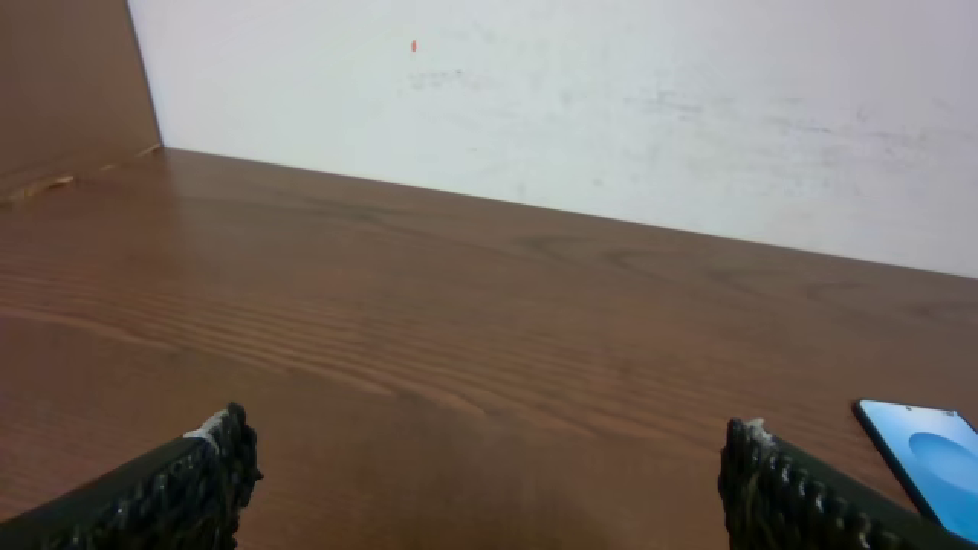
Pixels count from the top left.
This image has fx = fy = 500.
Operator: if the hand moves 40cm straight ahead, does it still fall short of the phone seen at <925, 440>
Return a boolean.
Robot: false
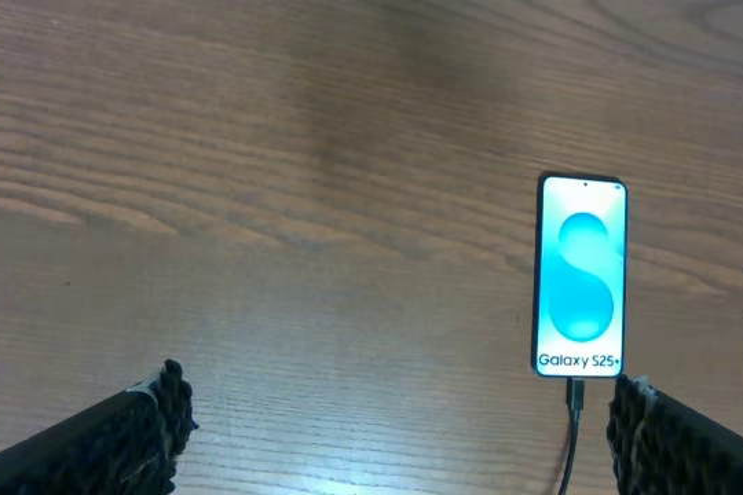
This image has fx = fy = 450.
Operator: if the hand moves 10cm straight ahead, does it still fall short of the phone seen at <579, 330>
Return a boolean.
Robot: true
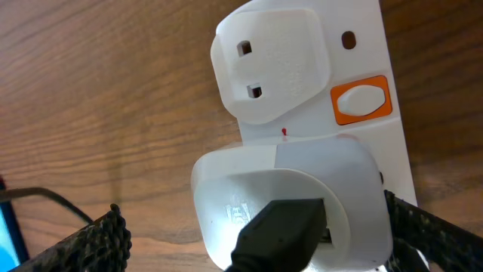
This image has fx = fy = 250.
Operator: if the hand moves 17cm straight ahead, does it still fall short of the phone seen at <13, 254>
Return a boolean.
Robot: false
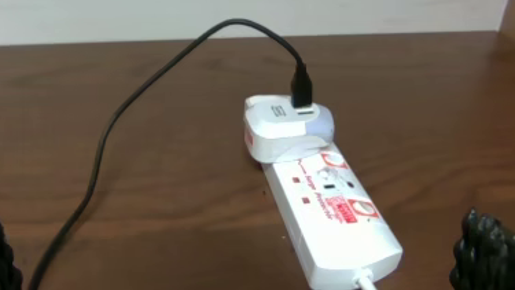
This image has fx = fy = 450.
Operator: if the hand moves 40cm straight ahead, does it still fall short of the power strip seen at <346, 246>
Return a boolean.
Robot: false
